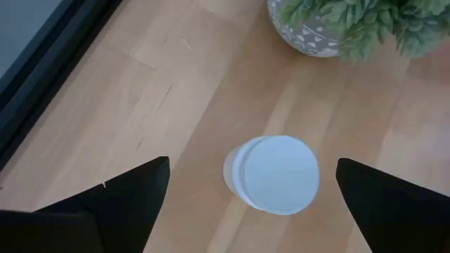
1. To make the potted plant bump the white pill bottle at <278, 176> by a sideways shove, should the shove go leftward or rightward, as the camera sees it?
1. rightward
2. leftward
2
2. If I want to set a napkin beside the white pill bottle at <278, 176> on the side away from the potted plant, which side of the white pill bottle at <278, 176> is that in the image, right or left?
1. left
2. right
1
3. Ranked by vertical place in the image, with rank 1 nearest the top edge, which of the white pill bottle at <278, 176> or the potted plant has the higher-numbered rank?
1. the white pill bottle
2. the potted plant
1
